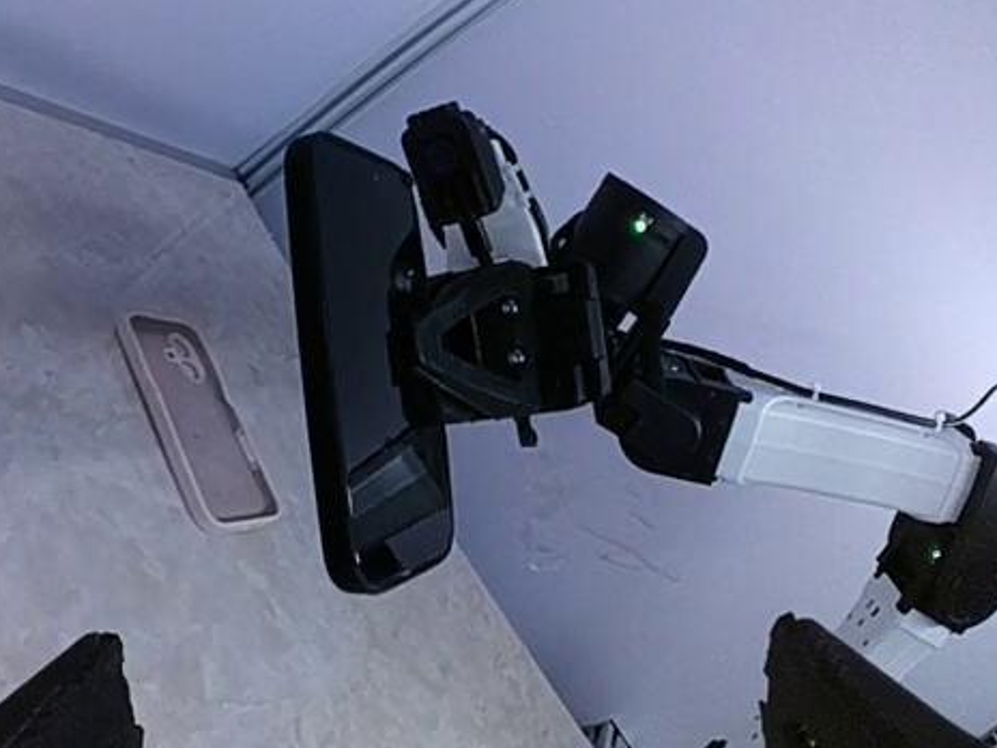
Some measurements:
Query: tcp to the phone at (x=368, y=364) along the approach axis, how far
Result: about 15.0 cm
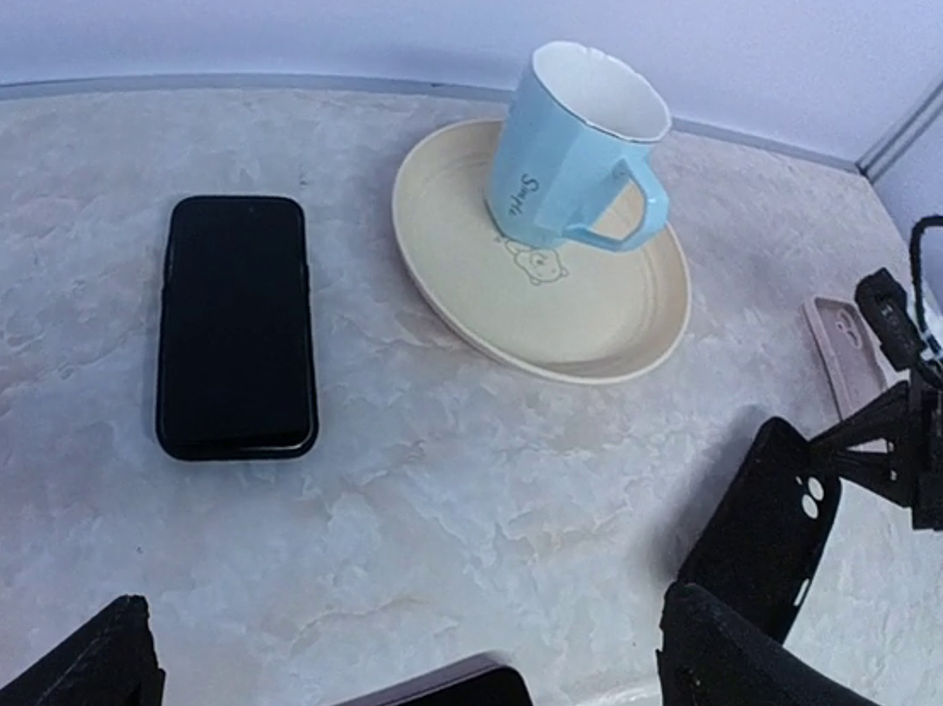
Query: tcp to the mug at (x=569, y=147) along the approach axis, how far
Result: about 23.2 cm
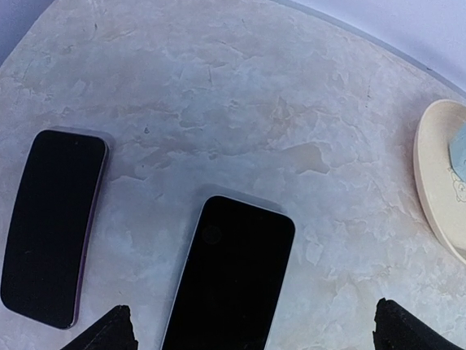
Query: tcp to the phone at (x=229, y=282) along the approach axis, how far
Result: about 7.7 cm
